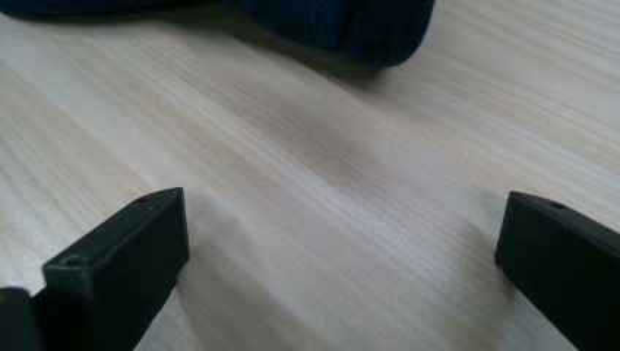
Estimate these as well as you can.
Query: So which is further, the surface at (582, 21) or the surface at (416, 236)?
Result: the surface at (582, 21)
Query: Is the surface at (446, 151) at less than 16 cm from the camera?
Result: yes
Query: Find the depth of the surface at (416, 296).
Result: 9.5 cm
